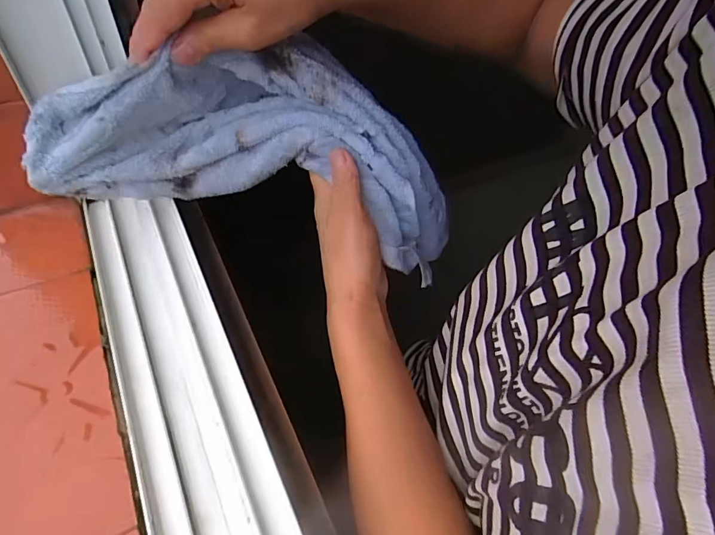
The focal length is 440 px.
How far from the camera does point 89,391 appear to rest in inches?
11.09

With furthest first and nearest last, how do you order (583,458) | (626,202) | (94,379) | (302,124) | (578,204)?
(302,124) → (94,379) → (578,204) → (626,202) → (583,458)

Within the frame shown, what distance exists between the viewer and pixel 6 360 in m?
0.288

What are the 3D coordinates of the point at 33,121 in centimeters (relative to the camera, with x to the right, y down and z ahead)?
(-21.3, -9.6, 28.9)

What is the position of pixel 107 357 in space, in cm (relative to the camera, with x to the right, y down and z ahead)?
(-17.1, 6.1, 30.0)

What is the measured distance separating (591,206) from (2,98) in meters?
0.407

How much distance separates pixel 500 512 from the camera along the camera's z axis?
0.720ft

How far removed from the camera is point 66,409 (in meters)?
0.273

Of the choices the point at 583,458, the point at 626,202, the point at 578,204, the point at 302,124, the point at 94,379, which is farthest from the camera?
the point at 302,124

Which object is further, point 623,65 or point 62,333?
point 62,333

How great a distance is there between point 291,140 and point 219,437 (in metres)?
0.213

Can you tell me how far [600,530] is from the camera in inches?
6.90

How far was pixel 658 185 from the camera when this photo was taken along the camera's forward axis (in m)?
0.214

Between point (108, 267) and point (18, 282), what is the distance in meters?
0.070

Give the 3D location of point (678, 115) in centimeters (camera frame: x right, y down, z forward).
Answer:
(15.9, -7.6, 21.8)

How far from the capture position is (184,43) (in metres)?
0.281

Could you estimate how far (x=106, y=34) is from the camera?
0.318 meters

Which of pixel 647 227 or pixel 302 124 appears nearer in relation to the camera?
pixel 647 227

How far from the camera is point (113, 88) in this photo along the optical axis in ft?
0.942

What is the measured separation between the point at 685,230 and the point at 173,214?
33.1 centimetres

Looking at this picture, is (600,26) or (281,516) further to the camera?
(600,26)

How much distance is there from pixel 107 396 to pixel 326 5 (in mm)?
283

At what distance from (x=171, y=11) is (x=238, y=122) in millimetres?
92
